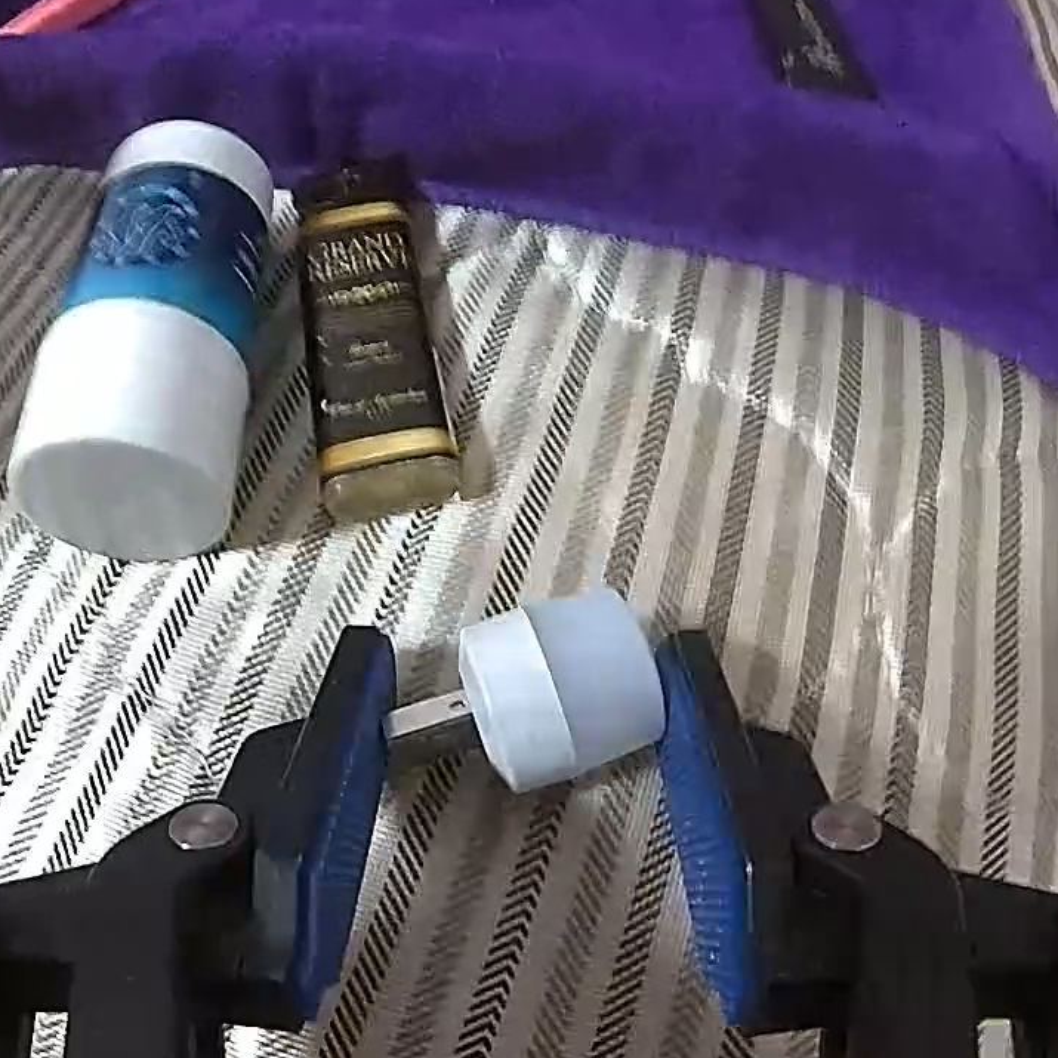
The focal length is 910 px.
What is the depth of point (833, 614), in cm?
13.1
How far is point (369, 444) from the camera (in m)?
0.141
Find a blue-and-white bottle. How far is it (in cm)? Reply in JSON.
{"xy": [153, 336], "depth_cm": 12.7}
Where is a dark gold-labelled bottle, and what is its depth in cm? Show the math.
Pixel: (375, 336)
Opposite edges: (306, 354), (434, 330)
Apparent size = √((434 − 306)² + (354 − 330)²) = 130 px
Real size ≈ 2.2 cm
Distance = focal length × real size ÷ apparent size = 910 × 2.2 ÷ 130 = 15.4 cm
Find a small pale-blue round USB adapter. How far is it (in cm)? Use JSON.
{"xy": [567, 706], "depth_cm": 10.3}
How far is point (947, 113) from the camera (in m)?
0.182
